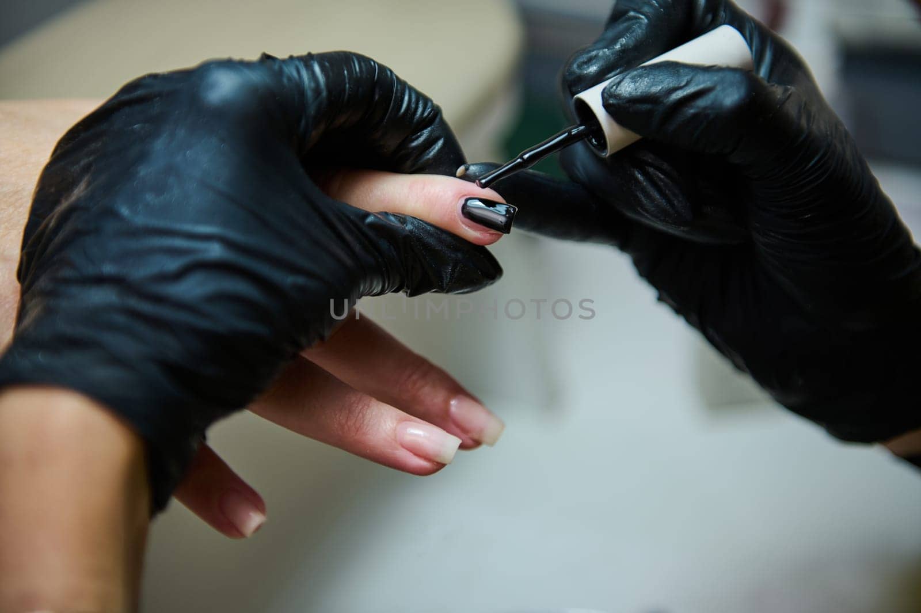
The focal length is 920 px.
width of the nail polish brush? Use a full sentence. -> For the nail polish brush, the width is 0.6 inches.
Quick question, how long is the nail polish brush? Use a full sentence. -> End to end, the nail polish brush spans about 2.8 inches.
